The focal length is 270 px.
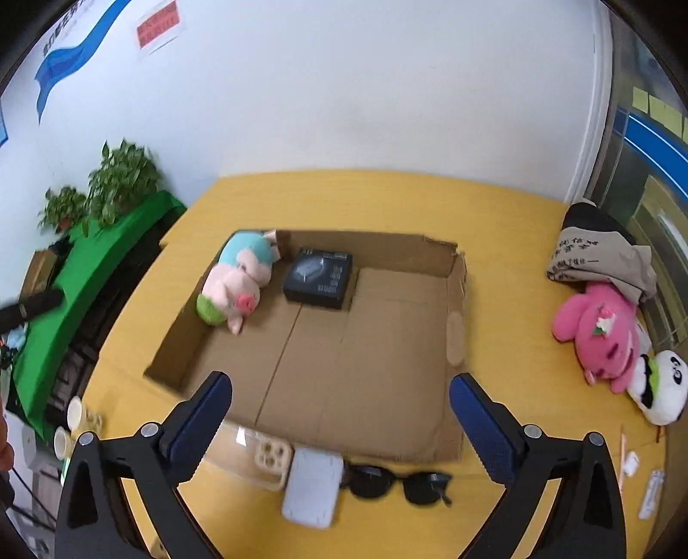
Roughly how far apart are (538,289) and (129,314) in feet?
3.103

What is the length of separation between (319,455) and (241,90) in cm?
93.5

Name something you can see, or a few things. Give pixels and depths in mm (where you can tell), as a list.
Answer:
- pink plush (602, 331)
- pig plush (237, 280): 416 mm
- cream phone case (271, 458): 309 mm
- black charger box (320, 280): 449 mm
- panda plush (662, 387)
- shallow cardboard box (456, 284): 404 mm

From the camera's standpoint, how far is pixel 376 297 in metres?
0.464

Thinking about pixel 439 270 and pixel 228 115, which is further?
pixel 228 115

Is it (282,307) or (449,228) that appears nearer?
(282,307)

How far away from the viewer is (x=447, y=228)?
0.567 m

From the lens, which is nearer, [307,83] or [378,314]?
[378,314]

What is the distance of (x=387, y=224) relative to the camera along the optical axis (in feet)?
1.951

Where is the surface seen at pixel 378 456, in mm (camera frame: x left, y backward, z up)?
(-46, -292, -212)

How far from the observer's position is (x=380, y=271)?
50.1 cm

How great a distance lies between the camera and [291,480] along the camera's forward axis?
27.6cm

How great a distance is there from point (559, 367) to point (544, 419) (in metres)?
0.102

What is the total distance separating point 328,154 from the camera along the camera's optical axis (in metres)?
0.757

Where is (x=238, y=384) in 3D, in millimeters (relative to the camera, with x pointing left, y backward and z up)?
(167, -385, -150)

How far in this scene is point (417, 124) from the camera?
60.5 centimetres

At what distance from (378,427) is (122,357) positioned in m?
0.556

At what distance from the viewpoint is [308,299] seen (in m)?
0.452
